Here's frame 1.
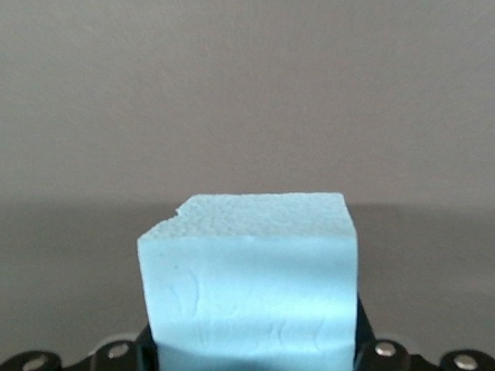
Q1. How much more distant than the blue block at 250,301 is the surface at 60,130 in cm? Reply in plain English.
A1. Around 11.5 centimeters deeper.

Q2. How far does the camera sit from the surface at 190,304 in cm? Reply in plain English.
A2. Depth: 12.8 centimeters.

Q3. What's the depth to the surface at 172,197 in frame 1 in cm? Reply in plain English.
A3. Around 24.0 centimeters.

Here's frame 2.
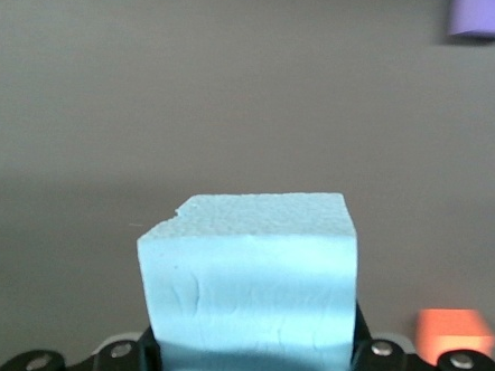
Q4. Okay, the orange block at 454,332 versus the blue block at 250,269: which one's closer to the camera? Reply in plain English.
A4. The blue block, by the look of it.

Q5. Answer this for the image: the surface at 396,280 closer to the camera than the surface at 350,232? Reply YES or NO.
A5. NO

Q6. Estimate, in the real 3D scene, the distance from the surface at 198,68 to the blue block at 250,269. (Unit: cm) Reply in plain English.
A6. Somewhere around 44.8 centimeters.

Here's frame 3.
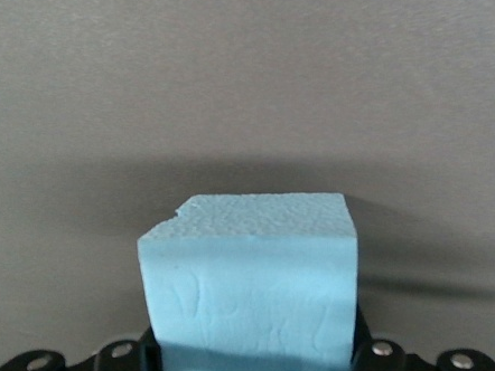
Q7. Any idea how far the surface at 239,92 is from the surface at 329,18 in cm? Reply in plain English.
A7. ~4.4 centimeters

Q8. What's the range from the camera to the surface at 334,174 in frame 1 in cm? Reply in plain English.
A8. Looks like 22.3 centimeters.

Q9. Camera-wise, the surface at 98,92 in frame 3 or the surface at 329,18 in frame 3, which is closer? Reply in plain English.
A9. Should be the surface at 329,18 in frame 3.

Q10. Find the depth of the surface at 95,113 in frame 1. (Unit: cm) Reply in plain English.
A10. 24.0 centimeters.

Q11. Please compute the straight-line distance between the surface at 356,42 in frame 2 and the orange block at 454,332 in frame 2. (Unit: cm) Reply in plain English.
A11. Close to 37.5 centimeters.

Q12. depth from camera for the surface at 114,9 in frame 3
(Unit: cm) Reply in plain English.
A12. Its depth is about 17.7 centimeters.

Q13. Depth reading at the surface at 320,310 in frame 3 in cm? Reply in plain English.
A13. That's 11.5 centimeters.

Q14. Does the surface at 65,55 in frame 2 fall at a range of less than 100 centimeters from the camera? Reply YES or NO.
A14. YES

